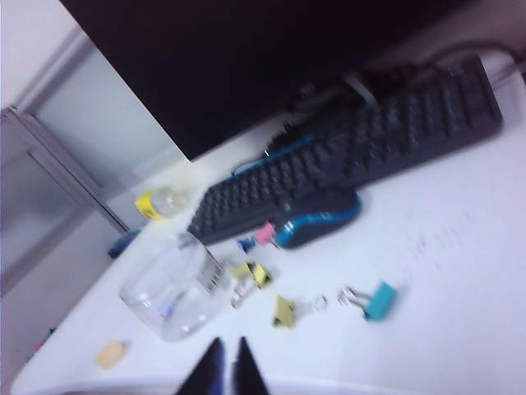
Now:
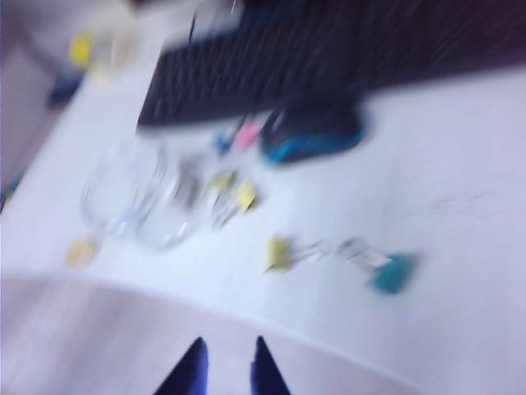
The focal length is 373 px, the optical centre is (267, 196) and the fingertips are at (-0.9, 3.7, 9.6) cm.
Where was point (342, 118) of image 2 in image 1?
[339, 198]
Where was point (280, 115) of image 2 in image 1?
[289, 204]
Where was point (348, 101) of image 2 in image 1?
[347, 189]
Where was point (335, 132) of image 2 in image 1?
[333, 208]
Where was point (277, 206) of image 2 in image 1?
[287, 277]
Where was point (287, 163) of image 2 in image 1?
[297, 244]
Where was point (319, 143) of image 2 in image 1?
[319, 219]
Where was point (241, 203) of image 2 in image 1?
[255, 279]
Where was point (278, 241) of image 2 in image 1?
[283, 299]
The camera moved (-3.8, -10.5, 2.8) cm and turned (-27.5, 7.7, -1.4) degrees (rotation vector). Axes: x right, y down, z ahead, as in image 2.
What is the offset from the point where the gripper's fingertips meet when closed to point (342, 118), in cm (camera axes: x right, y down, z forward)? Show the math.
In image 1: (339, 198)
Lens distortion: small
Corrected for the turn = (339, 198) rotated by (27.5, -7.7, 1.4) degrees = (295, 7)
Shift in y = 7 - 118 = -111 px
Pixels from centre = 7 - 196 = -189 px
Depth = (focal length × move down - pixels from centre × move ahead) / shift = (373 × (-10.5) - (-189) × 2.8) / (-111) = (-3916.5 - (-529.2)) / (-111) = -3387.3 / (-111) = 30.5 cm
Right of the camera = (x - centre x) × depth / focal length = (342 - 267) × 30.5 / 373 = 6.1 cm
Down from the camera = (y - centre y) × depth / focal length = (118 - 196) × 30.5 / 373 = -6.4 cm
Offset = (right, down, depth) - fingertips = (6.1, -6.4, 30.5) - (-0.9, 3.7, 9.6) = (7.0, -10.1, 20.9) cm
Between the fingers? no
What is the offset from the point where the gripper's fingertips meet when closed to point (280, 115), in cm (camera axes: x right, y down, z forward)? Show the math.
In image 1: (289, 204)
Lens distortion: small
Corrected for the turn = (289, 204) rotated by (27.5, -7.7, 1.4) degrees = (240, 11)
Shift in y = 11 - 115 = -104 px
Pixels from centre = 11 - 196 = -185 px
Depth = (focal length × move down - pixels from centre × move ahead) / shift = (373 × (-10.5) - (-185) × 2.8) / (-104) = (-3916.5 - (-518)) / (-104) = -3398.5 / (-104) = 32.7 cm
Right of the camera = (x - centre x) × depth / focal length = (280 - 267) × 32.7 / 373 = 1.1 cm
Down from the camera = (y - centre y) × depth / focal length = (115 - 196) × 32.7 / 373 = -7.1 cm
Offset = (right, down, depth) - fingertips = (1.1, -7.1, 32.7) - (-0.9, 3.7, 9.6) = (2.0, -10.8, 23.1) cm
Between the fingers? no
